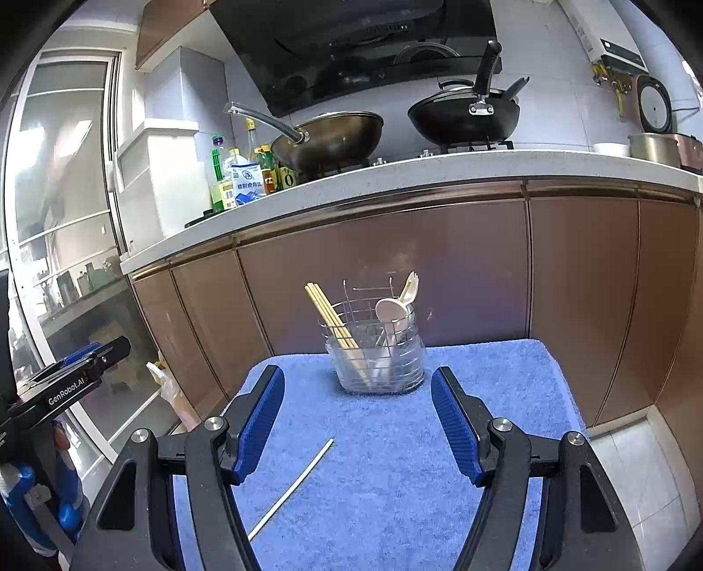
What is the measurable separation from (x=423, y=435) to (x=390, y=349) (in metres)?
0.13

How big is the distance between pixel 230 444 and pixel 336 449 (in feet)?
1.01

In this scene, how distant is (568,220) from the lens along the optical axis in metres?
0.35

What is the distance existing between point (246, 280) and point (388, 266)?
0.30 m

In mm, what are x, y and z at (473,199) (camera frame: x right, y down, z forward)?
(185, -161, 385)

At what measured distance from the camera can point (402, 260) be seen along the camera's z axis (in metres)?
0.46

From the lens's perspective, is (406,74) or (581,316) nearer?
(581,316)

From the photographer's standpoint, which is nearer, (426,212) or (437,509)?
(437,509)

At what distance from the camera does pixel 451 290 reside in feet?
1.50

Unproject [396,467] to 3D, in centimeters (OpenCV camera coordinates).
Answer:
(4.7, 20.3, 28.1)

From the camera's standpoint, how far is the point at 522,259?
0.40m

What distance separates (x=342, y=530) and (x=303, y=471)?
4.09 inches

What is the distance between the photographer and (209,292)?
1.932 feet

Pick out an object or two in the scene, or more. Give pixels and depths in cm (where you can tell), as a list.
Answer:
- clear utensil holder [377, 359]
- blue towel [395, 457]: 29.6 cm
- pale spoon [388, 311]: 36.7 cm

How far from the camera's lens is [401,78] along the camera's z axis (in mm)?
709

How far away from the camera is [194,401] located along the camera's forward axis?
83.1cm

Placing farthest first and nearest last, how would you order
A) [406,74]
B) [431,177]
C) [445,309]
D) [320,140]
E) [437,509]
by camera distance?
[406,74], [320,140], [445,309], [431,177], [437,509]

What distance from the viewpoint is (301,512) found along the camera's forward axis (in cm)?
23.7
